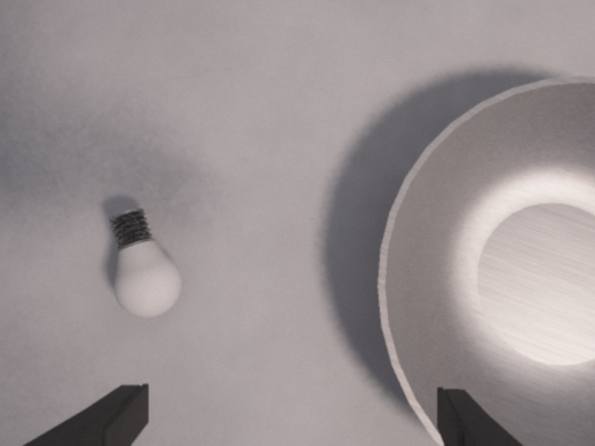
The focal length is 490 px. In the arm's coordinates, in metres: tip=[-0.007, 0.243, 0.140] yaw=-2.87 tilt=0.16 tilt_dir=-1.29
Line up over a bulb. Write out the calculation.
Bulb: pixel (143, 268)
Spot straight below the gripper: (319, 316)
Gap right in the image ≈ -0.079 m
Gap up in the image ≈ 0.024 m
Image right, in the arm's axes = (cos(yaw), sin(yaw)) = (cos(-2.87), sin(-2.87)) = (-0.963, -0.268)
Image up, in the arm's axes = (-sin(yaw), cos(yaw)) = (0.268, -0.963)
Move = gap right × image right + gap up × image up = -0.079 × (-0.963, -0.268) + 0.024 × (0.268, -0.963) = (0.083, -0.002) m
Goal = tip + move = (-0.007, 0.243) + (0.083, -0.002) = (0.076, 0.241) m
Length of the move = √(0.083² + (-0.002)²) = 0.083 m
Already lined up (within 0.02 m)? 0.083 ≥ 0.02, so no
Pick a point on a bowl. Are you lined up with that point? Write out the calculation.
Bowl: pixel (553, 265)
Spot straight below the gripper: (319, 316)
Gap right in the image ≈ 0.116 m
Gap up in the image ≈ 0.027 m
Image right, in the arm's axes = (cos(yaw), sin(yaw)) = (cos(-2.87), sin(-2.87)) = (-0.963, -0.268)
Image up, in the arm's axes = (-sin(yaw), cos(yaw)) = (0.268, -0.963)
Move = gap right × image right + gap up × image up = 0.116 × (-0.963, -0.268) + 0.027 × (0.268, -0.963) = (-0.104, -0.057) m
Goal = tip + move = (-0.007, 0.243) + (-0.104, -0.057) = (-0.111, 0.186) m
Length of the move = √((-0.104)² + (-0.057)²) = 0.119 m
Lined up (within 0.02 m)? 0.119 ≥ 0.02, so no
